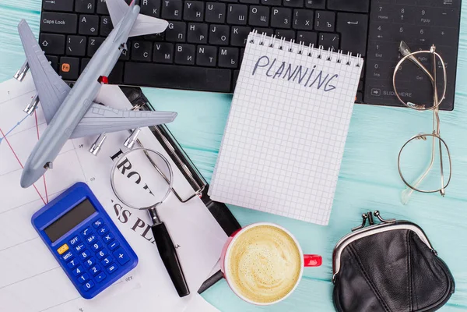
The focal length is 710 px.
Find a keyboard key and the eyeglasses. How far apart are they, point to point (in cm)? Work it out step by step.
Keyboard key: pixel (174, 76), depth ≈ 63.0 cm
Eyeglasses: pixel (423, 140), depth ≈ 65.4 cm
Gap across the image ≈ 23.3 cm
Depth gap = 65.4 - 63.0 = 2.4 cm
Straight-line distance = √(gap across the image² + depth gap²) = √(23.3² + 2.4²) = 23.4 cm
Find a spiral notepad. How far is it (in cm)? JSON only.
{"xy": [286, 129], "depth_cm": 63.9}
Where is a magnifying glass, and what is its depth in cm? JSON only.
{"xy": [148, 195], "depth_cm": 64.3}
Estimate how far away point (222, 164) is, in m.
0.64
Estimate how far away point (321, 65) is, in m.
0.64
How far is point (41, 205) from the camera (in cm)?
63.4
